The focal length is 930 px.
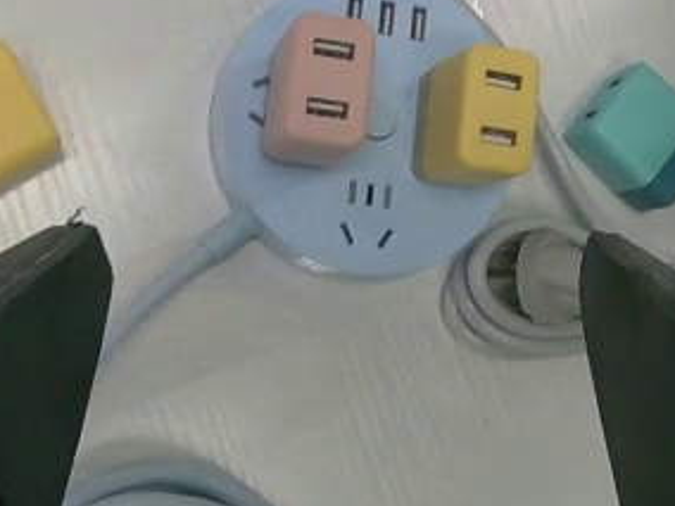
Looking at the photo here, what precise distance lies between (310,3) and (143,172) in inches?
3.24

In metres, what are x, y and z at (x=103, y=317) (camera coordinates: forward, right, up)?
(0.151, -0.037, -0.010)

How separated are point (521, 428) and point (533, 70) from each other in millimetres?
143

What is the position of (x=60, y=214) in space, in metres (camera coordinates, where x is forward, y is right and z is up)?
(0.319, -0.094, 0.013)

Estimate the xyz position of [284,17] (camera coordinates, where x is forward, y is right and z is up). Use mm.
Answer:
(311, -18, 80)

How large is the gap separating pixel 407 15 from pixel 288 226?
8.7cm

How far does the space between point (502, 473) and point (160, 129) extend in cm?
17.9

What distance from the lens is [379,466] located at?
0.344 metres

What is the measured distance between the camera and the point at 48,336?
0.126 metres

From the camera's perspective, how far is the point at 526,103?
0.284 meters

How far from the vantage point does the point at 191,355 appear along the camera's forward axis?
0.329 meters

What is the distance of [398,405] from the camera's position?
1.138 ft

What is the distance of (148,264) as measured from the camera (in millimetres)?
325

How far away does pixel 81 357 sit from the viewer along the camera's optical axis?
140mm

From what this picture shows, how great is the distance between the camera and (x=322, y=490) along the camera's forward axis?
339mm

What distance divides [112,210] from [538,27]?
0.181 m

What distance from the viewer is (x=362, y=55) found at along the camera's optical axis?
0.886 feet
